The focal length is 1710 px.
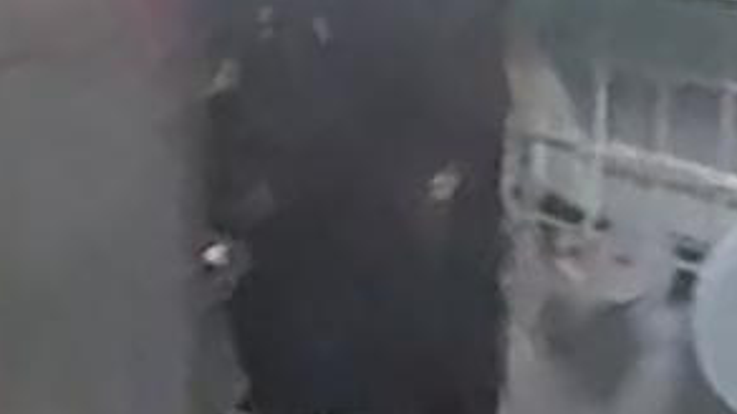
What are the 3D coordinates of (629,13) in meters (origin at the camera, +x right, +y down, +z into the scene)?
(0.150, -0.110, 0.977)

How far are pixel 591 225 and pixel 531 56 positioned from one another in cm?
13.4

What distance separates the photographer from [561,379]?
111.6 cm

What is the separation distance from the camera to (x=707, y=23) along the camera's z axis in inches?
36.61

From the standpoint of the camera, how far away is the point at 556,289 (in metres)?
1.080

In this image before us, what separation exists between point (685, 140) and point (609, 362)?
189 millimetres

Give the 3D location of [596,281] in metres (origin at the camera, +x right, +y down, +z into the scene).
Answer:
(0.138, 0.045, 1.036)

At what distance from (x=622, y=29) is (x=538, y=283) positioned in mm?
191

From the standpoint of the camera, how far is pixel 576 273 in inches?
41.50

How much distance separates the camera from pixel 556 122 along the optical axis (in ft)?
3.460

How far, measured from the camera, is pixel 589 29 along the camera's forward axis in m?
1.024

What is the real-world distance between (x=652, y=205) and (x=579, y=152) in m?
0.076

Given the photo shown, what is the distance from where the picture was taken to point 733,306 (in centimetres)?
91.7

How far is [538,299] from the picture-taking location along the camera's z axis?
1.099m

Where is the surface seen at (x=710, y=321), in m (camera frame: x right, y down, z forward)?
(0.187, 0.063, 0.934)

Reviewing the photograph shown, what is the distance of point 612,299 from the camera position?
3.368 ft
